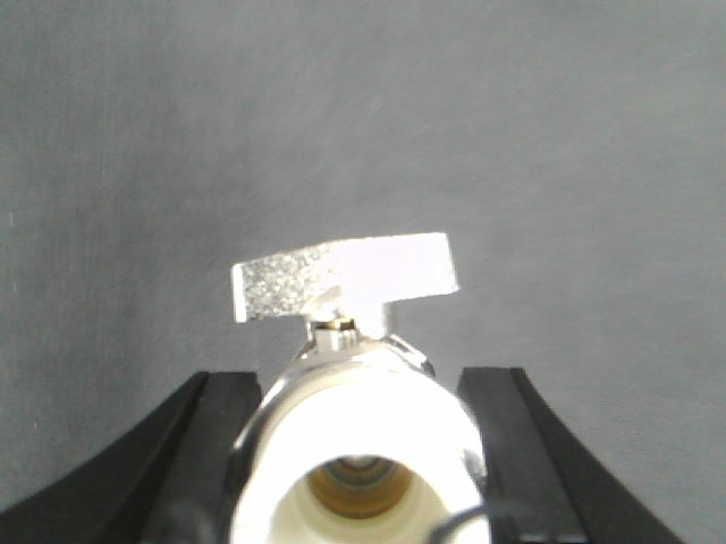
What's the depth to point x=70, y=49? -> Close to 15.5 in.
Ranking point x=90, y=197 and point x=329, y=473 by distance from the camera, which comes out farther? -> Probably point x=90, y=197.
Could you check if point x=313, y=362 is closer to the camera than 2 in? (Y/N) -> N
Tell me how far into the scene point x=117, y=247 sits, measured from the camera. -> 14.4 in or so.
